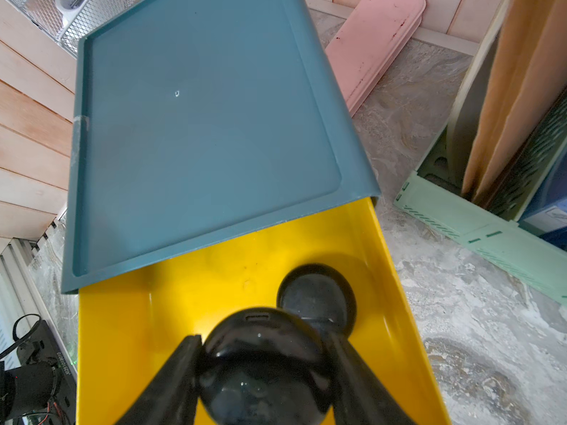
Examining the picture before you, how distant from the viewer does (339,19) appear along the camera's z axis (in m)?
0.408

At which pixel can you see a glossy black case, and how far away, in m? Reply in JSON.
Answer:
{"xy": [259, 374], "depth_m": 0.074}

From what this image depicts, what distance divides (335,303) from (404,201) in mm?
192

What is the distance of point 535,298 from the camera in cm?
26.4

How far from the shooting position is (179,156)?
137mm

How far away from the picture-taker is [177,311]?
0.595ft

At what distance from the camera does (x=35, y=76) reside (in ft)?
1.247

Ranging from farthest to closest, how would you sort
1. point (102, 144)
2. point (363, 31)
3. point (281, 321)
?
point (363, 31) > point (102, 144) > point (281, 321)

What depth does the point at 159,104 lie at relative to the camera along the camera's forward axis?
0.152 meters

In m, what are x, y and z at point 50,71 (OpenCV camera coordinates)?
(-0.412, -0.232, 0.392)

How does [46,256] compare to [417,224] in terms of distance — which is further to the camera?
[46,256]

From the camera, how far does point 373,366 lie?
0.141 meters

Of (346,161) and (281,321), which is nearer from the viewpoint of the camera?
(281,321)

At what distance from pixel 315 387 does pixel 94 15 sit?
0.489 meters

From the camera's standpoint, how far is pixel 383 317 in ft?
0.470

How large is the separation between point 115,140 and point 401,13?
39.9cm

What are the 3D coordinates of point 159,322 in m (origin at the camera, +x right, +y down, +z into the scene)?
(-0.099, 0.081, 0.185)

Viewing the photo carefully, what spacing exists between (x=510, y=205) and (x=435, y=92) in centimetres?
18.2
